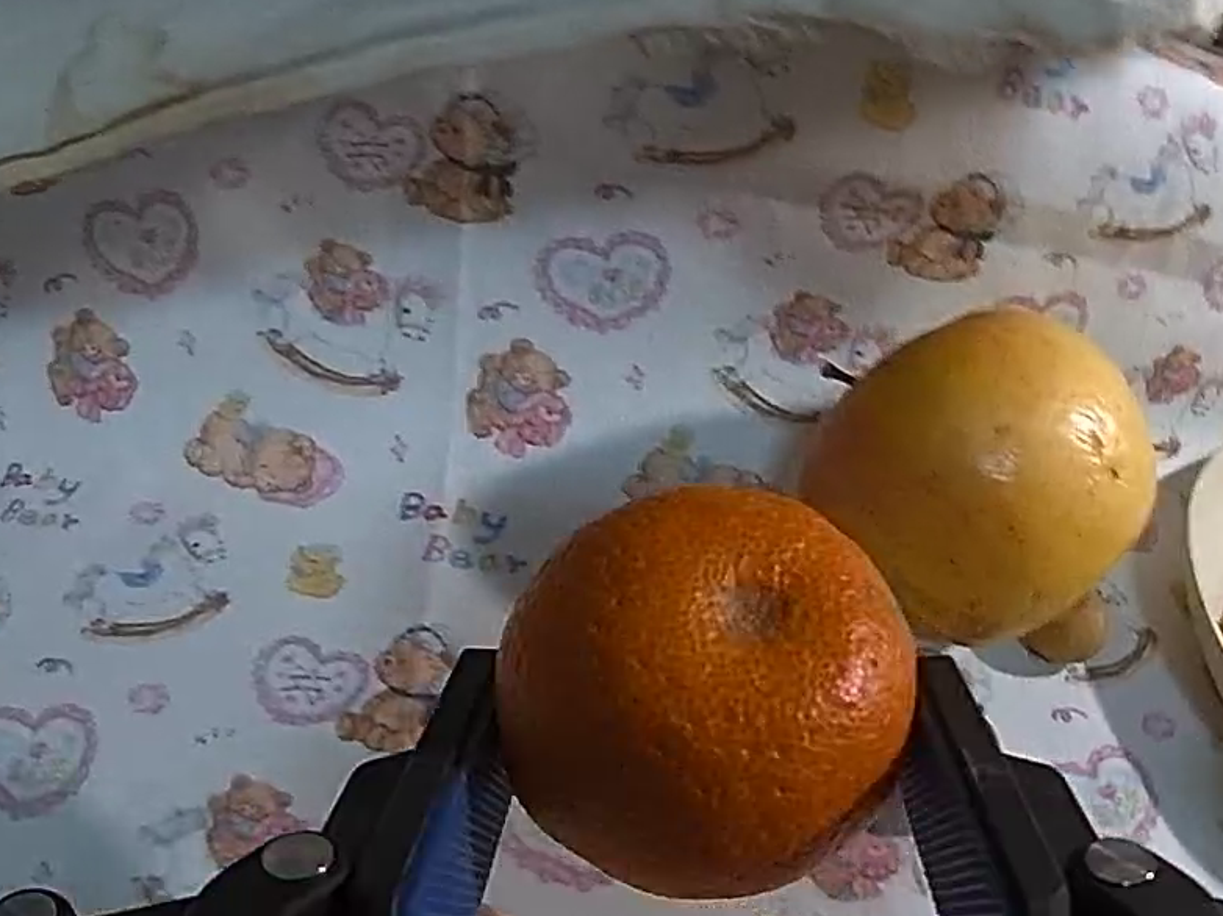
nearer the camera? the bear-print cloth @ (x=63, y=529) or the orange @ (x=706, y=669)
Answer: the orange
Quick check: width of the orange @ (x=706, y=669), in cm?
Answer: 4.4 cm
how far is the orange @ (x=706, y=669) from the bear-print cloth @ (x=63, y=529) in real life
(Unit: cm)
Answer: 22.6 cm
